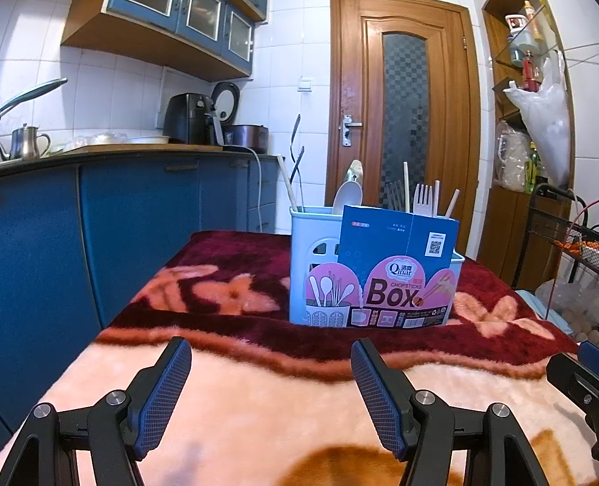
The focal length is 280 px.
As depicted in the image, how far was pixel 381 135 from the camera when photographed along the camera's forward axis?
4.565 feet

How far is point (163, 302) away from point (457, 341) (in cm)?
33.5

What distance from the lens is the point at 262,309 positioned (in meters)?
0.306

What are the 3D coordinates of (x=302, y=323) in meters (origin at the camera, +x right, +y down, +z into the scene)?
(0.003, 0.080, 0.272)

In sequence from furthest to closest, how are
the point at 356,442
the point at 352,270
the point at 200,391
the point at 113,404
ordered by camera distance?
1. the point at 352,270
2. the point at 200,391
3. the point at 356,442
4. the point at 113,404

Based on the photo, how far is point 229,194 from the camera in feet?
3.662

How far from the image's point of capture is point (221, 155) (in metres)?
0.997

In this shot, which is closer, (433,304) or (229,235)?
(433,304)

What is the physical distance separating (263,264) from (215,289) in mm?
100

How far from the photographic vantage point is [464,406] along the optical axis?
15.6cm

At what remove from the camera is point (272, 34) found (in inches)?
54.61

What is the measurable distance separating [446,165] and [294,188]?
889 mm

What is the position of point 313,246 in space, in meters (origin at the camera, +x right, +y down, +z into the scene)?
(0.013, 0.003, 0.251)

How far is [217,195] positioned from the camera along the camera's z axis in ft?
3.367

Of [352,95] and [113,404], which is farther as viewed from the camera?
[352,95]

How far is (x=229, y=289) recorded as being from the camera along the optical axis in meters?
0.323

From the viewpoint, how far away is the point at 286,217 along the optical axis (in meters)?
1.667

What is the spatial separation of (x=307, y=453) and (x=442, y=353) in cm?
16.2

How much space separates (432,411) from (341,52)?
1.704m

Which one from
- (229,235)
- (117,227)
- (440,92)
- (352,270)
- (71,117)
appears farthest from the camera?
(440,92)

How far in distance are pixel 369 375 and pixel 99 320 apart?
70.9cm

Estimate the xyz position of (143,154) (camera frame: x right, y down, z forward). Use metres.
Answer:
(-0.403, -0.245, 0.629)

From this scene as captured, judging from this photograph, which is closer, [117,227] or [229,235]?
[229,235]
